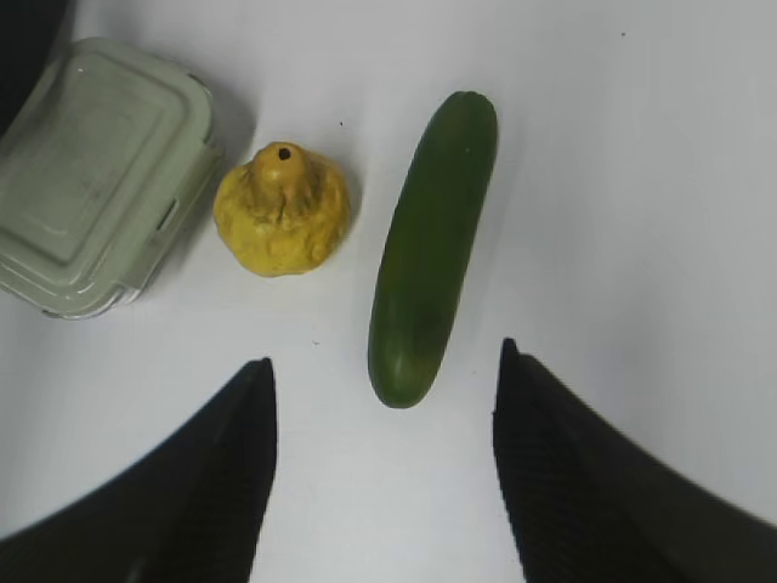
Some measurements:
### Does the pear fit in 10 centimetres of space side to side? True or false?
True.

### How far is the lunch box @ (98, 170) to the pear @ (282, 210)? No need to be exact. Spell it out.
Ten centimetres.

